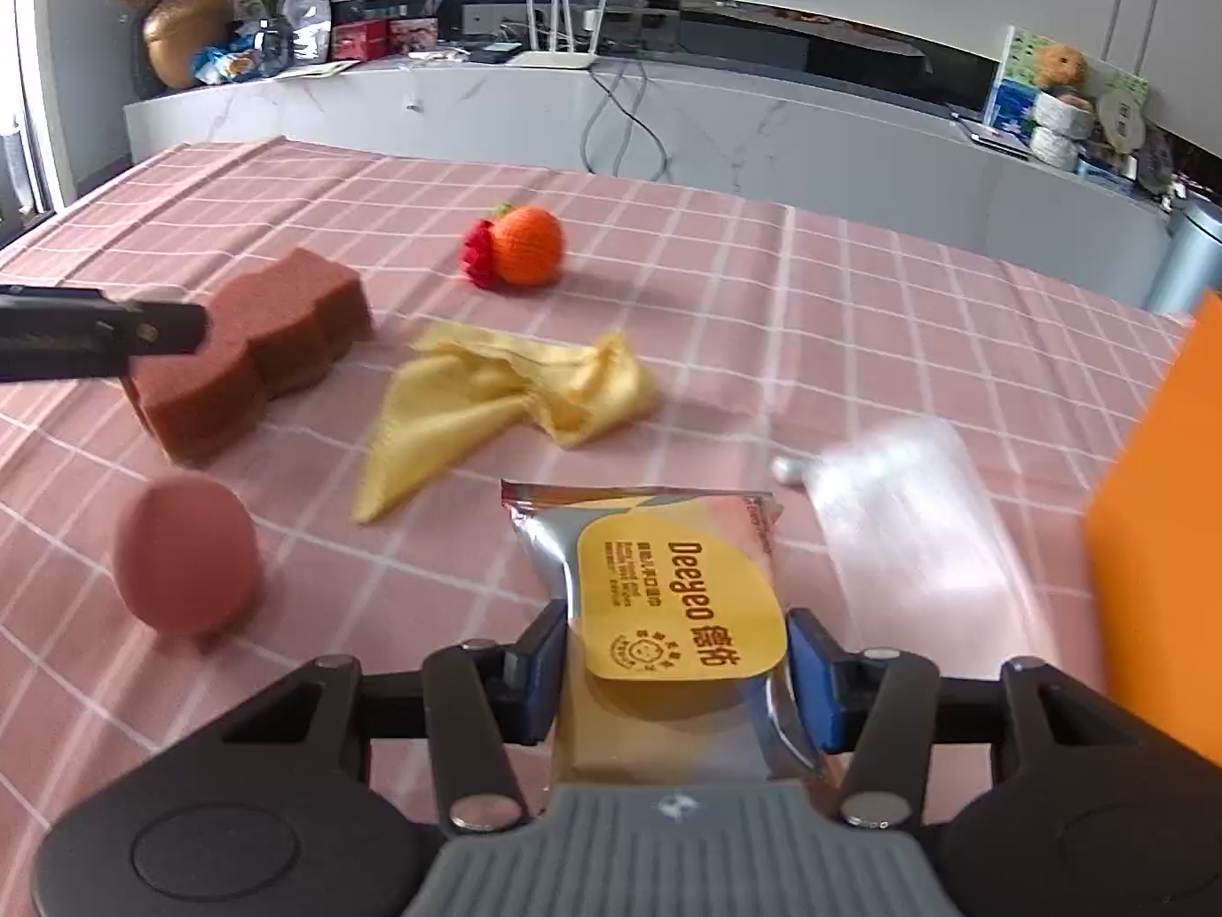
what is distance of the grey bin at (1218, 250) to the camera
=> 98 cm
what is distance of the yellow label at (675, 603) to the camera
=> 14 cm
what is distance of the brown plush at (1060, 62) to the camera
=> 112 cm
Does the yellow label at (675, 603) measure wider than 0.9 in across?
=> Yes
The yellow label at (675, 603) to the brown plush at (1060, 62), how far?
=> 160 cm
